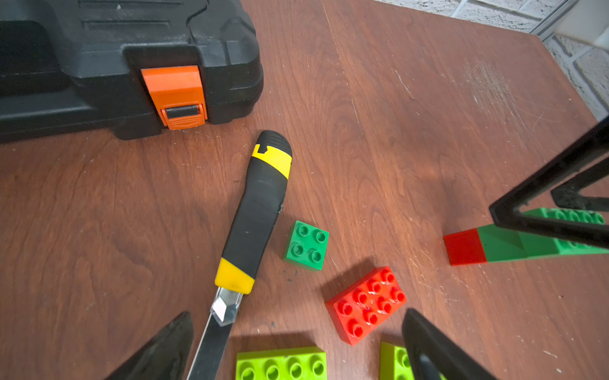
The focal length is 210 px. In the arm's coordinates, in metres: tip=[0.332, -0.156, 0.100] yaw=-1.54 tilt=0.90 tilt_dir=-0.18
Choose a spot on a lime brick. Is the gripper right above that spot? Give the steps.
Lime brick: at (282, 364)
Spot straight below the gripper: (273, 305)
Offset right in the picture ≈ 0.005 m
Offset up in the picture ≈ -0.033 m
Picture right, in the arm's axes = (cos(yaw), sin(yaw)) = (cos(-1.54), sin(-1.54)) = (0.031, -1.000)
Picture up, in the arm's axes = (-sin(yaw), cos(yaw)) = (1.000, 0.031)
Move = offset right × picture right + offset up × picture up = 0.005 × (0.031, -1.000) + (-0.033) × (1.000, 0.031) = (-0.033, -0.006) m
Target = tip + move = (0.332, -0.156) + (-0.033, -0.006) = (0.299, -0.162) m
Length of the move = √((-0.033)² + (-0.006)²) = 0.034 m
Lined up (within 0.02 m)? 0.034 ≥ 0.02, so no
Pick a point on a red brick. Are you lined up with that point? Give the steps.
Red brick: at (365, 304)
Spot straight below the gripper: (273, 305)
Offset right in the picture ≈ 0.072 m
Offset up in the picture ≈ 0.001 m
Picture right, in the arm's axes = (cos(yaw), sin(yaw)) = (cos(-1.54), sin(-1.54)) = (0.031, -1.000)
Picture up, in the arm's axes = (-sin(yaw), cos(yaw)) = (1.000, 0.031)
Move = offset right × picture right + offset up × picture up = 0.072 × (0.031, -1.000) + 0.001 × (1.000, 0.031) = (0.003, -0.072) m
Target = tip + move = (0.332, -0.156) + (0.003, -0.072) = (0.335, -0.228) m
Length of the move = √(0.003² + (-0.072)²) = 0.072 m
Lined up (within 0.02 m)? 0.072 ≥ 0.02, so no
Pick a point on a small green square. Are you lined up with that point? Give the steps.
Small green square: at (306, 245)
Spot straight below the gripper: (273, 305)
Offset right in the picture ≈ 0.023 m
Offset up in the picture ≈ 0.043 m
Picture right, in the arm's axes = (cos(yaw), sin(yaw)) = (cos(-1.54), sin(-1.54)) = (0.031, -1.000)
Picture up, in the arm's axes = (-sin(yaw), cos(yaw)) = (1.000, 0.031)
Move = offset right × picture right + offset up × picture up = 0.023 × (0.031, -1.000) + 0.043 × (1.000, 0.031) = (0.044, -0.022) m
Target = tip + move = (0.332, -0.156) + (0.044, -0.022) = (0.376, -0.178) m
Length of the move = √(0.044² + (-0.022)²) = 0.049 m
Lined up (within 0.02 m)? 0.049 ≥ 0.02, so no
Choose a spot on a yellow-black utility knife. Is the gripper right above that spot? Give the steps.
Yellow-black utility knife: at (260, 210)
Spot straight below the gripper: (273, 305)
Offset right in the picture ≈ -0.017 m
Offset up in the picture ≈ 0.070 m
Picture right, in the arm's axes = (cos(yaw), sin(yaw)) = (cos(-1.54), sin(-1.54)) = (0.031, -1.000)
Picture up, in the arm's axes = (-sin(yaw), cos(yaw)) = (1.000, 0.031)
Move = offset right × picture right + offset up × picture up = -0.017 × (0.031, -1.000) + 0.070 × (1.000, 0.031) = (0.069, 0.019) m
Target = tip + move = (0.332, -0.156) + (0.069, 0.019) = (0.401, -0.137) m
Length of the move = √(0.069² + 0.019²) = 0.072 m
Lined up (within 0.02 m)? 0.072 ≥ 0.02, so no
